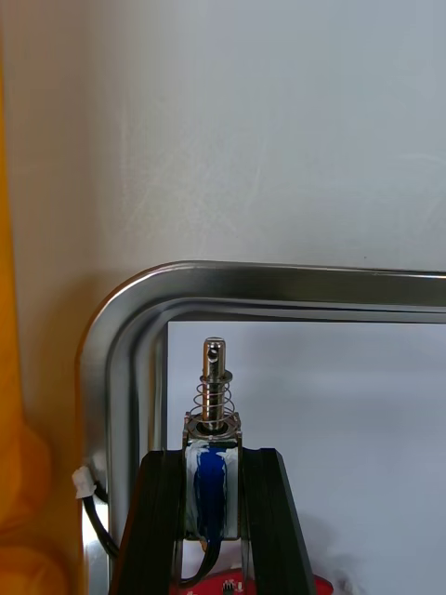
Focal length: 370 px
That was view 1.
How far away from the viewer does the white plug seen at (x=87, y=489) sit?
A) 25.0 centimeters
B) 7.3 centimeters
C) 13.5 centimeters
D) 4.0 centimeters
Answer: C)
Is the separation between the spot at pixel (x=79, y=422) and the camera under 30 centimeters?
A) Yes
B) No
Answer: A)
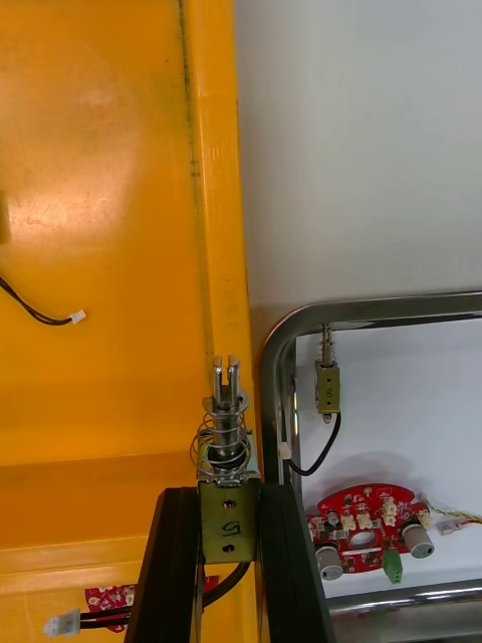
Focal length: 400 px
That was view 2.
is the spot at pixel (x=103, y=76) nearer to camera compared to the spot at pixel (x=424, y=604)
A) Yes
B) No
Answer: A)
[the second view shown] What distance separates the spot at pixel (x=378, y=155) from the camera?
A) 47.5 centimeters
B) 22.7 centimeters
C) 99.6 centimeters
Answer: B)
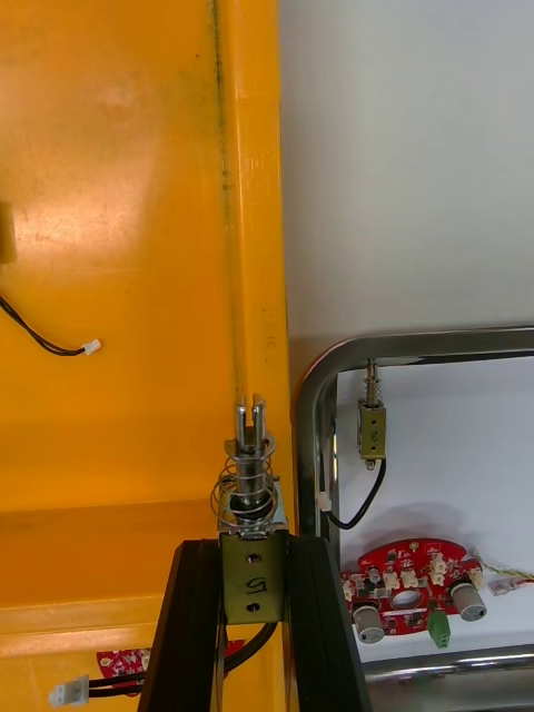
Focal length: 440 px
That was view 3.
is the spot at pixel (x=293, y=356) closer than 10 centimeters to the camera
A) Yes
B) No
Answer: B)
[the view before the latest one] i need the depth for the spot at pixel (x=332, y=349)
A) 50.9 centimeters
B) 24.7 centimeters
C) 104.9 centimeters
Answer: B)
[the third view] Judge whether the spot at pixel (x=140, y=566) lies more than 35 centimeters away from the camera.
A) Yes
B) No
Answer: B)
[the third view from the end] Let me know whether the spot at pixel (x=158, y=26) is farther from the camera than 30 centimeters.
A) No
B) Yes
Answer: A)
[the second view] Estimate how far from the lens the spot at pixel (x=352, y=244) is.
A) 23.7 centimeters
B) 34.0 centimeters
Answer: A)
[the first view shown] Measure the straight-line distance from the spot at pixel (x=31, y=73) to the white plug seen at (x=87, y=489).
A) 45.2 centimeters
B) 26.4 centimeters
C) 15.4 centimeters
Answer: C)
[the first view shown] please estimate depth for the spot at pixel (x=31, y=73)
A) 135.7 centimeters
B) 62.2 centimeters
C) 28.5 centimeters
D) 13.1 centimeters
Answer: D)
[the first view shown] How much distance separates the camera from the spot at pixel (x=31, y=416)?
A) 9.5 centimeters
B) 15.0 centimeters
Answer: B)
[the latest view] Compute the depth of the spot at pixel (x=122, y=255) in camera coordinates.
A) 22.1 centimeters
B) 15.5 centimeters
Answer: A)
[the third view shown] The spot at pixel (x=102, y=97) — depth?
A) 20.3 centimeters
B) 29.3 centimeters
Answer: A)
